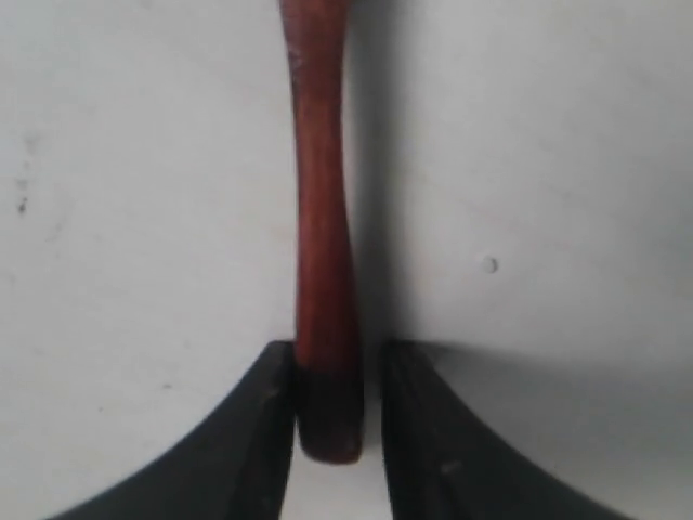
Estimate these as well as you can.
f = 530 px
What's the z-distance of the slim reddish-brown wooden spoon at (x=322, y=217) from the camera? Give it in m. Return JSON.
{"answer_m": 0.095}
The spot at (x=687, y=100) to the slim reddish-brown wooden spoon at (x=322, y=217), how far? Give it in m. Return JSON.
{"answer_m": 0.067}
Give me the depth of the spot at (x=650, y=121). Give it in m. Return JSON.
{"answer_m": 0.095}
